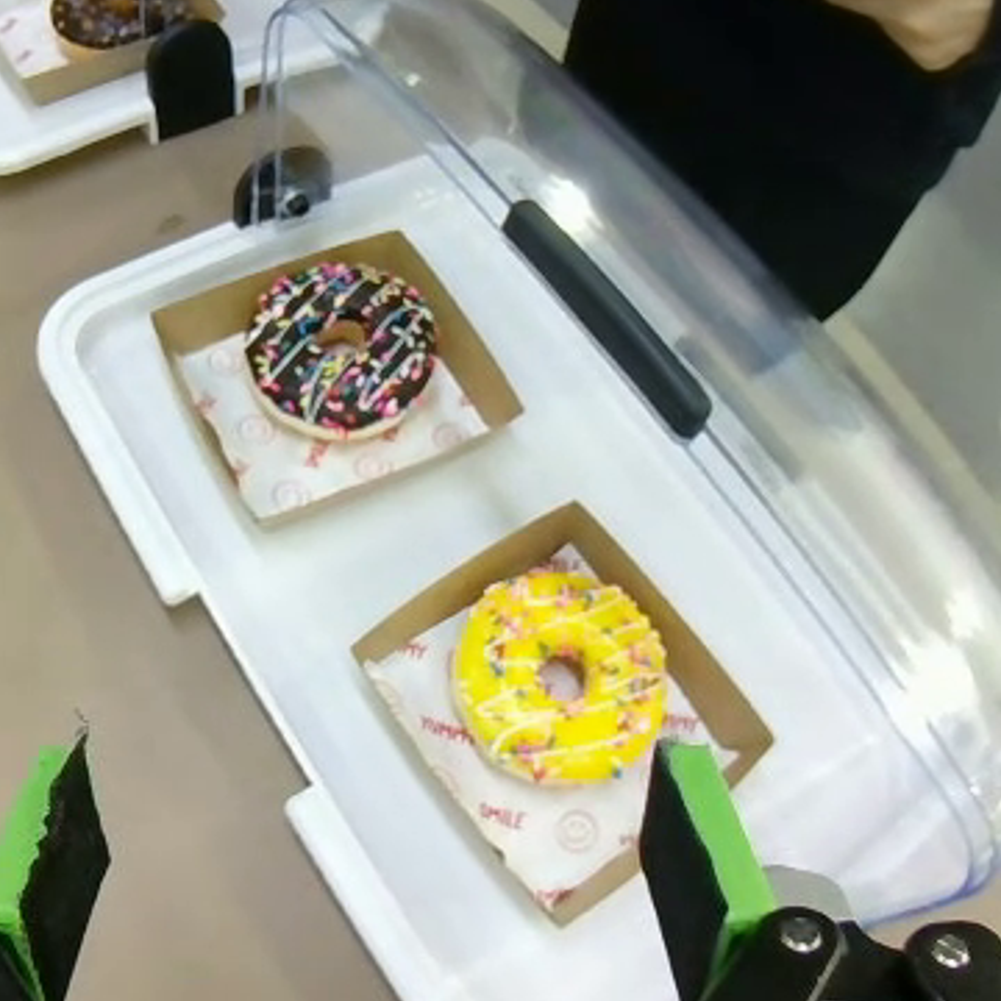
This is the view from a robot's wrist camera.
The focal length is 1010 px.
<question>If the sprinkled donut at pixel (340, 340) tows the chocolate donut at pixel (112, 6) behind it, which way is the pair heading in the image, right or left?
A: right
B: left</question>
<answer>A</answer>
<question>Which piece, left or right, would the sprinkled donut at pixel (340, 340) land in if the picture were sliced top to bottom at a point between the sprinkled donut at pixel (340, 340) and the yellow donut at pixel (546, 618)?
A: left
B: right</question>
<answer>A</answer>
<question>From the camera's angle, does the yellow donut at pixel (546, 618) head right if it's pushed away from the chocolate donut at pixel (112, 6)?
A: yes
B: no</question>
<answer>A</answer>
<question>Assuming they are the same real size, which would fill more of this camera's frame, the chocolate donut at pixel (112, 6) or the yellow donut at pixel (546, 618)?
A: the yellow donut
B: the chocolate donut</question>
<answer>A</answer>
